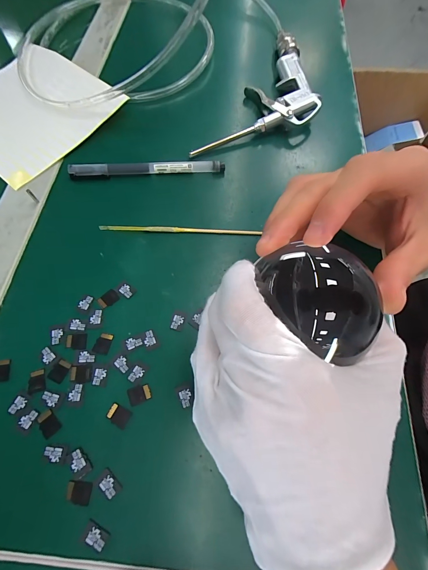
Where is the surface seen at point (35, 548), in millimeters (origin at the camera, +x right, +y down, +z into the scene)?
(-101, 149, 153)

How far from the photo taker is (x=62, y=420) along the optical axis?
0.588 ft

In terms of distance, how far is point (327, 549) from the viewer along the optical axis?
0.365 ft

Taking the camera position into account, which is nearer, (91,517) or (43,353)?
(91,517)

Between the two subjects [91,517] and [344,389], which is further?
[91,517]

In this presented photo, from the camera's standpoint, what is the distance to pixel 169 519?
160mm

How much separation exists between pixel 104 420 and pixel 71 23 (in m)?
0.521

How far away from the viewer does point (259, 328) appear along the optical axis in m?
0.119

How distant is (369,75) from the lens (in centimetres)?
73.7

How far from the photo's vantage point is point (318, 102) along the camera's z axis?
0.917 ft

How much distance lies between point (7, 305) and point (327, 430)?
230 millimetres

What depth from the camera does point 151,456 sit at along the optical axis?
0.567 ft

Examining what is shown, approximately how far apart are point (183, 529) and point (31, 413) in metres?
0.120

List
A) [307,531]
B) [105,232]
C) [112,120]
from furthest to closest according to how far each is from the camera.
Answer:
[112,120] > [105,232] > [307,531]

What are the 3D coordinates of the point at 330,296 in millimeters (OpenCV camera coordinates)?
(60, 6, 140)

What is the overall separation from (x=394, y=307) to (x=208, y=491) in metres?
0.152

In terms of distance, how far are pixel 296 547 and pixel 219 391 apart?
69mm

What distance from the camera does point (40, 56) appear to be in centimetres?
33.4

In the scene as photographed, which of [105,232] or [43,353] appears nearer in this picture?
[43,353]

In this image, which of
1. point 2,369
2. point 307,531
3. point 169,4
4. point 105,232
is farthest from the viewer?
point 169,4

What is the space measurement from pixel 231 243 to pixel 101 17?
1.304 feet

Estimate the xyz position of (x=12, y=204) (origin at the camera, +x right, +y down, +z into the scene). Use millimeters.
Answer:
(-184, -74, 248)

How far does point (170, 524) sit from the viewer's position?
159 mm
